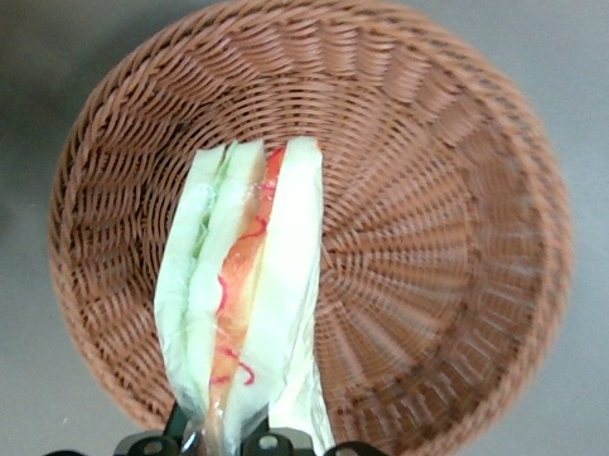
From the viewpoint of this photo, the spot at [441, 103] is 11 inches away.
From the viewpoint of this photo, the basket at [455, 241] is 12 inches away.
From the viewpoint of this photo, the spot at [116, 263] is 12 inches away.
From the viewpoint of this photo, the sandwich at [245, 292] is 6 inches away.
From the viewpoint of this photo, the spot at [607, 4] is 11 inches away.
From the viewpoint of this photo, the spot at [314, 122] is 12 inches away.
